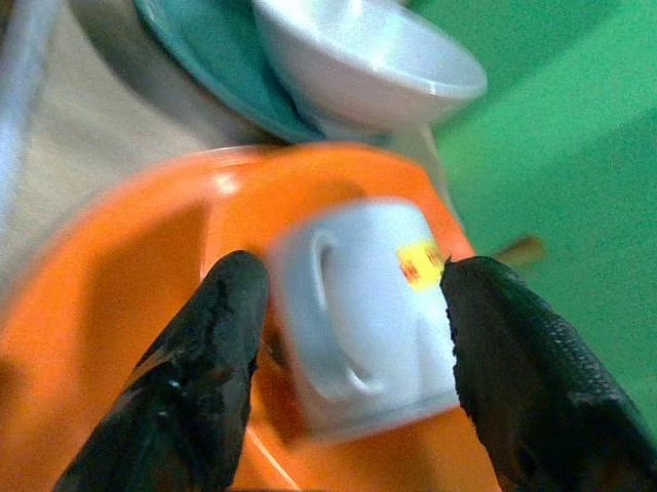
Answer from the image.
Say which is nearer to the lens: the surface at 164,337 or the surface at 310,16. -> The surface at 164,337, by the look of it.
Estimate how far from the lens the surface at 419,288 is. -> 140mm or so.
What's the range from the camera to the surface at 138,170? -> Looks like 185mm.
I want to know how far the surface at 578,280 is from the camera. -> About 280mm.
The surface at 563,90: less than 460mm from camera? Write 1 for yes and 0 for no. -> 1
